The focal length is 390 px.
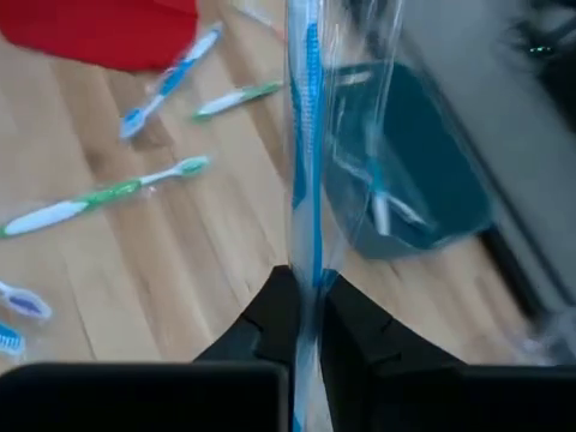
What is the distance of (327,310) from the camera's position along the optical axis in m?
0.08

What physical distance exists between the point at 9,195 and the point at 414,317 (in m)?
0.40

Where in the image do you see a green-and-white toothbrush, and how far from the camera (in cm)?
(101, 199), 32.8 cm

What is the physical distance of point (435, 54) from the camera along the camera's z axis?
2135 mm

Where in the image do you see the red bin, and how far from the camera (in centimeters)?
[101, 29], 38.7 centimeters

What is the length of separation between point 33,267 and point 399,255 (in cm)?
32.7

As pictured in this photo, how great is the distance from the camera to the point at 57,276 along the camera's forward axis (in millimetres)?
294

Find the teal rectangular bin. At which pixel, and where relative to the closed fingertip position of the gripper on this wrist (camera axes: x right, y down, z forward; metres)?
(426,180), offset (0.156, -0.060, 0.352)

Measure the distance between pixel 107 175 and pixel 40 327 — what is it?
13.5 cm

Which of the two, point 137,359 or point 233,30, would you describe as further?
point 233,30

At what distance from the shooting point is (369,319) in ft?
0.24

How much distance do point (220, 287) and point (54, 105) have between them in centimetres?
22.4

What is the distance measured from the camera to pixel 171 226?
34.7 cm

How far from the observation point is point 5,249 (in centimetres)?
28.6

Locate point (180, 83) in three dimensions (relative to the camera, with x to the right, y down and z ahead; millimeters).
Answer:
(-114, -140, 405)

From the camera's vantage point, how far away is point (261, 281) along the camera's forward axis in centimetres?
36.3

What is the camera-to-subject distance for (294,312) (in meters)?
0.08

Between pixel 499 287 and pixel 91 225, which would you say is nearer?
pixel 91 225

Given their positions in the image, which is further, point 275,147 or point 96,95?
point 275,147

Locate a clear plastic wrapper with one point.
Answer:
(304, 132)

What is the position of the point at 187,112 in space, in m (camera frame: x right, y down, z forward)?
(-0.104, -0.107, 0.396)
